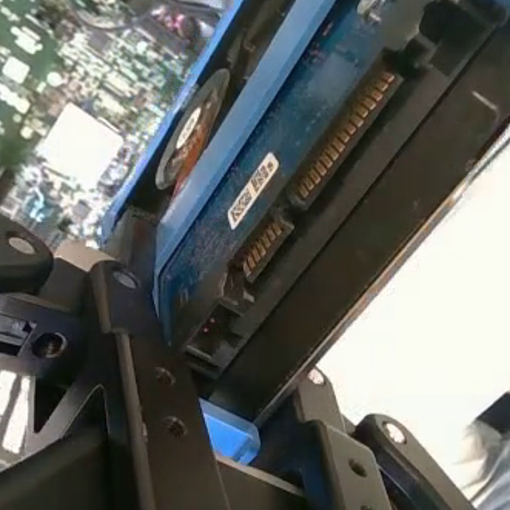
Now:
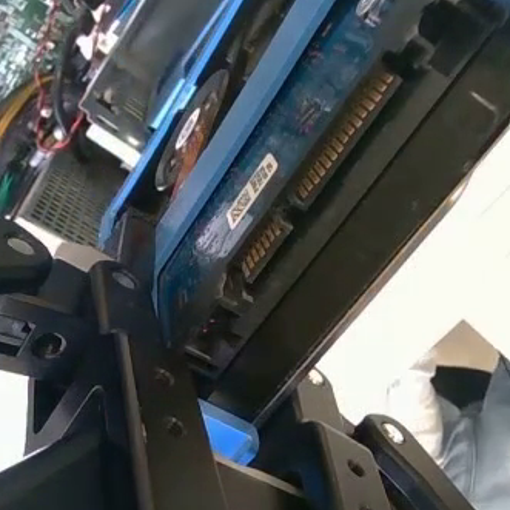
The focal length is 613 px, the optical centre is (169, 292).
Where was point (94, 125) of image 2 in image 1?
hidden
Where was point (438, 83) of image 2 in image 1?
moved
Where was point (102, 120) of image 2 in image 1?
hidden
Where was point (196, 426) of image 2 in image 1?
on the gripper
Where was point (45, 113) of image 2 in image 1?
hidden
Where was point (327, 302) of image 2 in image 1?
on the gripper
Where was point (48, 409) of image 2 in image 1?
on the gripper
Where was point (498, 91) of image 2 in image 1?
on the gripper
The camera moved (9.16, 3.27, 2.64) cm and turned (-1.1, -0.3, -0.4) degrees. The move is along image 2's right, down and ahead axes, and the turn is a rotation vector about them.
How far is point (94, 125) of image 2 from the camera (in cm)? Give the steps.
Match in image 1: hidden, so can't triangulate
Depth by eye ≈ 28.9 cm
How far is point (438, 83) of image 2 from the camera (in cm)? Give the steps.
Match in image 1: it moved, so can't triangulate
Depth by eye ≈ 9.1 cm
